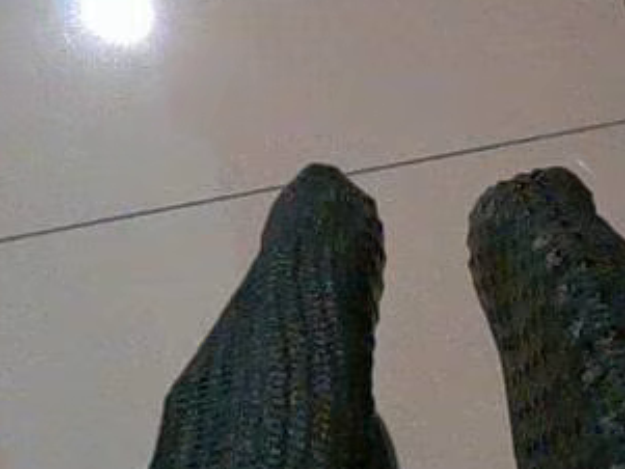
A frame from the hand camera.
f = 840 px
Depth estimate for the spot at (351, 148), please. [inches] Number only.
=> 27.2
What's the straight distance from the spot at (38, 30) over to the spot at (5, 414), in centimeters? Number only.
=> 32.4
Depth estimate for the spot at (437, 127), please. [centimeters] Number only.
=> 68.6
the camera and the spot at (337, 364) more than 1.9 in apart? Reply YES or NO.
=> YES
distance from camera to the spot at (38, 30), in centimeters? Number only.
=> 74.0
